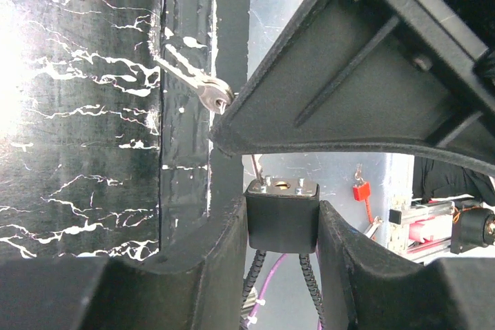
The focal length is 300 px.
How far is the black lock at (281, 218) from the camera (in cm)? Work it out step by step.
Actual span ≈ 3.4 cm
Endpoints: (280, 252), (283, 179)
Apparent span = sqrt((283 - 280)^2 + (252 - 179)^2) = 73 px
Depth = focal length * actual span / apparent span = 300 * 3.4 / 73 = 14.0 cm
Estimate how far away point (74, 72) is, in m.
0.319
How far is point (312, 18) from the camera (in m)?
0.094
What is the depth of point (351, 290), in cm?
6.4
